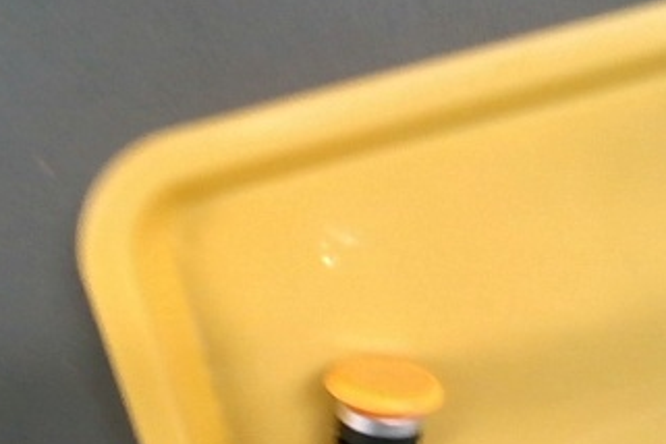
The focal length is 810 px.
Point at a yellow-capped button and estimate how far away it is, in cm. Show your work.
Position in the image: (372, 384)
Endpoints: (324, 382), (442, 392)
Apparent size = √((442 - 324)² + (392 - 382)²) = 118 px
Actual size ≈ 3.9 cm
Distance from the camera = focal length × actual size / apparent size = 810 × 3.9 / 118 = 26.8 cm
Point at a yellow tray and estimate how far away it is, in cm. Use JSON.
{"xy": [621, 223], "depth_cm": 28.6}
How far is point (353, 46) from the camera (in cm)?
26.5
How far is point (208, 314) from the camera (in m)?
0.276
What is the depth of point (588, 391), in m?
0.300
